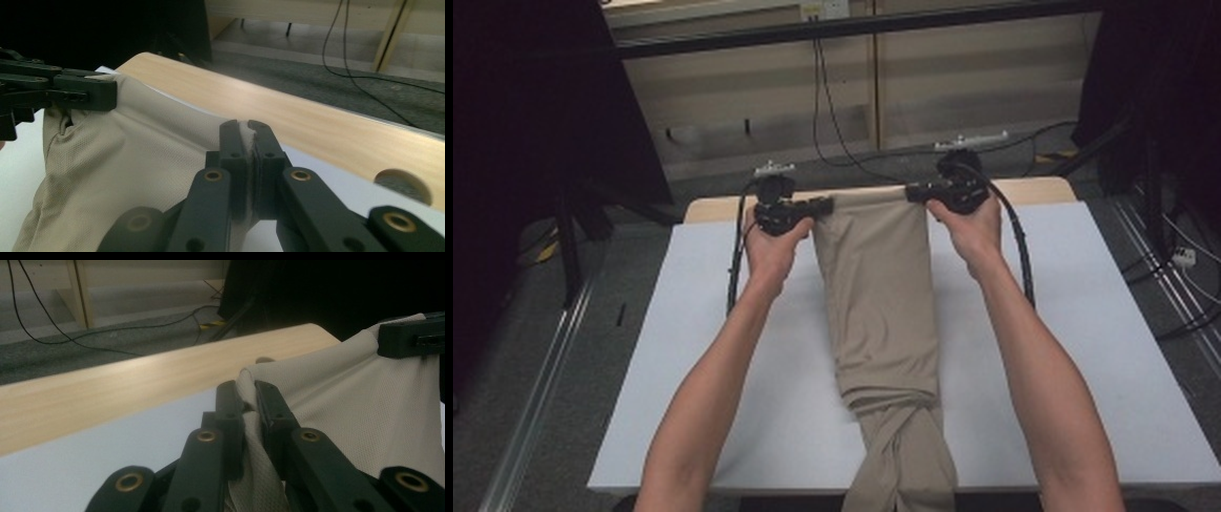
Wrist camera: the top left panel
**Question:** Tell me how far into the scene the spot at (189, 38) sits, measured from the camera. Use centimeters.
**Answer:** 128.2 centimeters

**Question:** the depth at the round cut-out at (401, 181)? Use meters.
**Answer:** 0.242 meters

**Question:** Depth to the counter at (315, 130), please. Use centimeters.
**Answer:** 30.3 centimeters

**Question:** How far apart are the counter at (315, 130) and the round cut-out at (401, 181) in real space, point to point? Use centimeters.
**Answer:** 10.6 centimeters

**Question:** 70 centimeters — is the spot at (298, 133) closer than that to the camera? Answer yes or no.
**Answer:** yes

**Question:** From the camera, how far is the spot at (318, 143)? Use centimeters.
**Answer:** 29.0 centimeters

